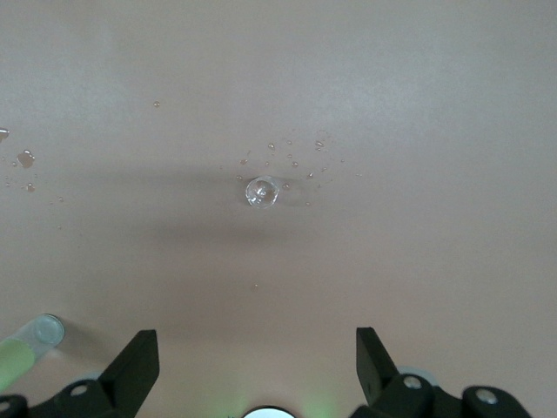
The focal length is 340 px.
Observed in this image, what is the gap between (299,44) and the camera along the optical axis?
54.6 centimetres

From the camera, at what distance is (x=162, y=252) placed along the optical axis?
649 millimetres

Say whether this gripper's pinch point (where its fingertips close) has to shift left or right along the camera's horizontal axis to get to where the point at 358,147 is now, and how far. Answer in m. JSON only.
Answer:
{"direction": "right", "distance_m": 0.144}

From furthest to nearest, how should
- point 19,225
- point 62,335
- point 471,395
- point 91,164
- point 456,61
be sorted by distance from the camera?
point 62,335, point 19,225, point 91,164, point 456,61, point 471,395

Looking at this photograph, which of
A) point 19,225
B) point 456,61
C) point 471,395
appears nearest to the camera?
point 471,395

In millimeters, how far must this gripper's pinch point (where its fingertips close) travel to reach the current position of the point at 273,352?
569

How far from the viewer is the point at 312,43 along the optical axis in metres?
0.545

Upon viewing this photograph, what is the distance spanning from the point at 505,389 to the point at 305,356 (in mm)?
404

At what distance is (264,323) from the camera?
67.0cm

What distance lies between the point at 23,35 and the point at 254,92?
40.7 centimetres

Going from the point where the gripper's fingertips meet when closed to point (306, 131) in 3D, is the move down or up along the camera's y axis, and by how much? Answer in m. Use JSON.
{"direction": "up", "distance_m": 0.194}

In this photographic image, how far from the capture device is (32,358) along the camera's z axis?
62.0 cm

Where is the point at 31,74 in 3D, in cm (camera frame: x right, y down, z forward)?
(-43.7, -23.9, 58.6)

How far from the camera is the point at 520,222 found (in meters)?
0.591

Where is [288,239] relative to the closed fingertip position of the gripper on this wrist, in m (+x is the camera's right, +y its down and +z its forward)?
(0.026, -0.005, 0.462)

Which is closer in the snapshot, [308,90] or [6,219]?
[308,90]

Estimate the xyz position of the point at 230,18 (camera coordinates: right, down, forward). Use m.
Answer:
(-0.082, -0.312, 0.544)

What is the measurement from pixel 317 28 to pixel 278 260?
15.94 inches

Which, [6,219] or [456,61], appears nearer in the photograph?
[456,61]

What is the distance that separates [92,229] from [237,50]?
430 millimetres

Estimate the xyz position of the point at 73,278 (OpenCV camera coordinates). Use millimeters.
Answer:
(-418, 137, 675)

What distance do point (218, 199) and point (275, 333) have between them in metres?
0.290

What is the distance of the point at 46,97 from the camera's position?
1.948 feet

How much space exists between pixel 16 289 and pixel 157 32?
1.926 feet

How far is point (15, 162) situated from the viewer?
626 millimetres

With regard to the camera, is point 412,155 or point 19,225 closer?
point 412,155

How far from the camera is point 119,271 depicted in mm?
664
